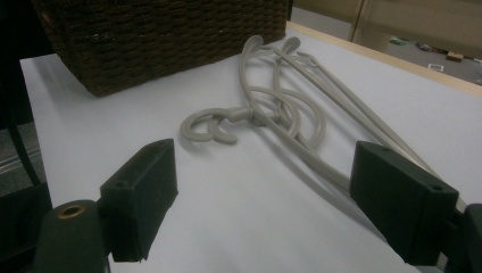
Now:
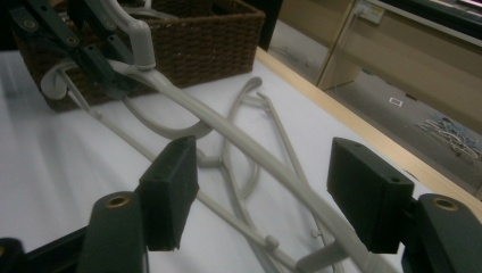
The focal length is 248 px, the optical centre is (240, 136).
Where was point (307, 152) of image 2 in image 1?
[371, 99]
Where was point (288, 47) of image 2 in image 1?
hidden
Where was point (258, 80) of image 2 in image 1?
[296, 40]
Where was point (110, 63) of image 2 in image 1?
moved
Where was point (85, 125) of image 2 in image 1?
[128, 104]
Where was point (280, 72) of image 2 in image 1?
[314, 36]
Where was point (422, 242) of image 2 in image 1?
on the gripper
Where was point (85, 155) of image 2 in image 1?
[133, 130]
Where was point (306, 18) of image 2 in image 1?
out of view
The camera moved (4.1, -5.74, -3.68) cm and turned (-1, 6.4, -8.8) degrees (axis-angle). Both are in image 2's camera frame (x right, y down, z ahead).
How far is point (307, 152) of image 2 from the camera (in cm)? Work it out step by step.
In image 1: (371, 99)
Lens distortion: small
With the camera's turn undone = (371, 99) rotated by (1, -6.4, 8.8) degrees = (342, 114)
Shift in y = 114 − 152 = -38 px
Pixels from centre = 114 − 136 = -22 px
Depth = (focal length × move down − pixels from centre × move ahead) ÷ shift = (248 × (-5.74) − (-22) × (-3.68)) ÷ (-38) = (-1423.52 − 80.96) ÷ (-38) = -1504.48 ÷ (-38) = 39.6 cm
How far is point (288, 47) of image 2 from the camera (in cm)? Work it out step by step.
In image 1: hidden, so can't triangulate
Estimated depth ≈ 248.6 cm
